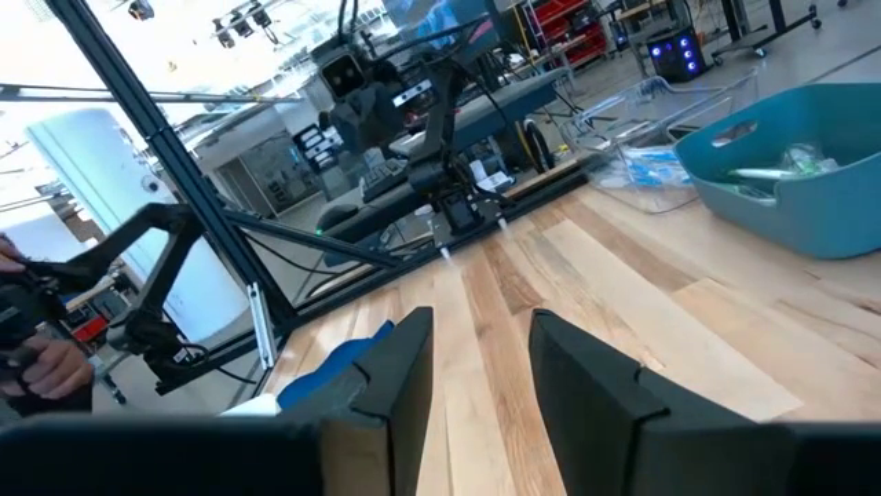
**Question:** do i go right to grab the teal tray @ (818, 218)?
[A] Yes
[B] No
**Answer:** A

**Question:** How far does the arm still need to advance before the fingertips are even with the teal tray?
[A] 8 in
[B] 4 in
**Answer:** A

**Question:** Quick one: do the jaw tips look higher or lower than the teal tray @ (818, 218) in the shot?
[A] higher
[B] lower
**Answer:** B

